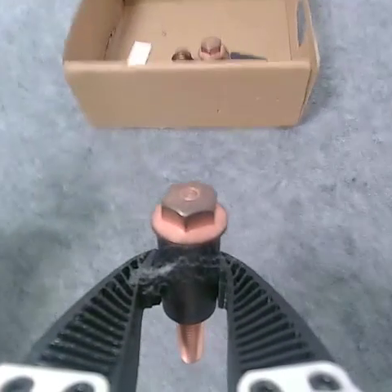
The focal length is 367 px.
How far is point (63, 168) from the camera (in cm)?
31.5
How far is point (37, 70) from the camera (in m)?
0.374
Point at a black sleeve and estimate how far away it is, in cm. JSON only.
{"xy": [184, 297], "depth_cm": 11.9}
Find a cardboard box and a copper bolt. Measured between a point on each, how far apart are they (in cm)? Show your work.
Cardboard box: at (184, 94), depth: about 29.0 cm
Copper bolt: at (189, 214), depth: about 10.9 cm
Difference across the image: about 8.7 cm
Depth difference = 29.0 - 10.9 = 18.1 cm
Straight-line distance = sqrt(difference across the image^2 + depth difference^2) = sqrt(8.7^2 + 18.1^2) = 20.1 cm
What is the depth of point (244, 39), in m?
0.375
